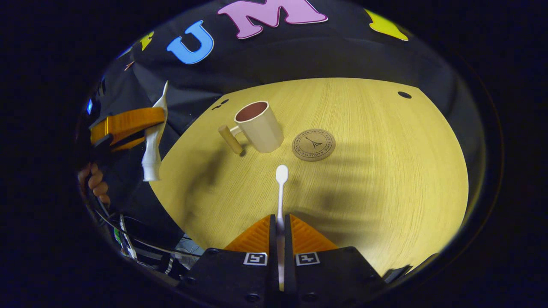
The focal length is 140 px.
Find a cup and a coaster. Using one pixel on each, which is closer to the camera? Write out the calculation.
Cup: pixel (257, 124), depth ≈ 25.1 cm
Coaster: pixel (314, 140), depth ≈ 27.8 cm
Comparison: 25.1 < 27.8
Answer: cup
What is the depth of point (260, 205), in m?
0.226
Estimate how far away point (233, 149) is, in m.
0.304
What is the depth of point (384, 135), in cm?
21.4
